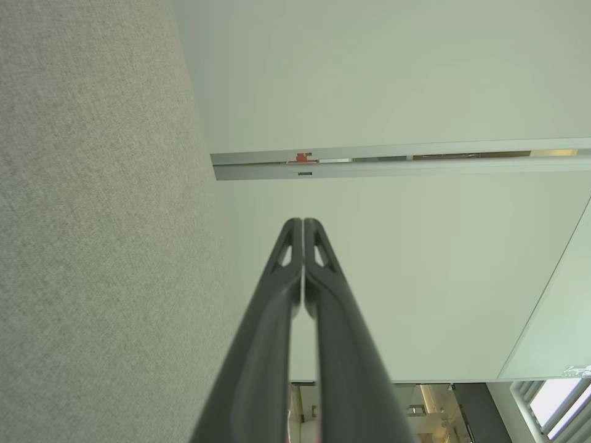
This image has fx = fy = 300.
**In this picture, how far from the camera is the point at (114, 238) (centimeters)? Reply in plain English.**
The range from the camera to the point at (114, 238) is 20.9 cm.

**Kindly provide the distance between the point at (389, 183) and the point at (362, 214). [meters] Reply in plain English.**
The actual distance between the point at (389, 183) and the point at (362, 214) is close to 0.105 m.

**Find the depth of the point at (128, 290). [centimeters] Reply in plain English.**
In this image, the depth of the point at (128, 290) is roughly 22.5 cm.

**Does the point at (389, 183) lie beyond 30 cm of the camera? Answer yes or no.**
yes

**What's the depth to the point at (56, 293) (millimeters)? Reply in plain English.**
The distance between the lens and the point at (56, 293) is 164 mm.

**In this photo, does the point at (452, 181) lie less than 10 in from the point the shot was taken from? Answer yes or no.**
no

